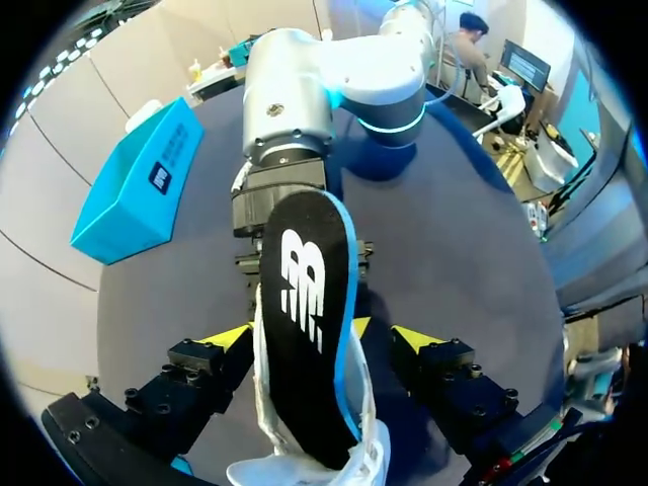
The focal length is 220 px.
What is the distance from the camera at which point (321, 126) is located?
16.9 cm

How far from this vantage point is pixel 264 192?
130 millimetres

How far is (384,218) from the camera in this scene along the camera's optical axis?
281 millimetres

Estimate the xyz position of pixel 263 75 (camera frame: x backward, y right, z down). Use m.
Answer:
(-0.162, -0.060, -0.178)

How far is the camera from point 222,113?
1.665ft

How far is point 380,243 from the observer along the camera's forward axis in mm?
268

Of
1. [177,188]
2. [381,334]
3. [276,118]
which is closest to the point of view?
[276,118]

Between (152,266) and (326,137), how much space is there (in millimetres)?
380

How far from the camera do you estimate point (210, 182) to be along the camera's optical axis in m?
0.371

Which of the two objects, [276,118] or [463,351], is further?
[276,118]

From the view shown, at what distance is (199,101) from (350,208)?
1721mm

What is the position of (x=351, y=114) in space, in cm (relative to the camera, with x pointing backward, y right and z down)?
(-39.4, 6.4, -28.6)

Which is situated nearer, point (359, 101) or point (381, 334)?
point (359, 101)

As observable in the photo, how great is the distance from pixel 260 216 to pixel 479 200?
326 millimetres

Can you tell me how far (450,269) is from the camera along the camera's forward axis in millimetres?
238

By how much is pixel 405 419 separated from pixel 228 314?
0.855 feet

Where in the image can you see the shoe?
[305, 471]

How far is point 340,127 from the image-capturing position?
0.378m
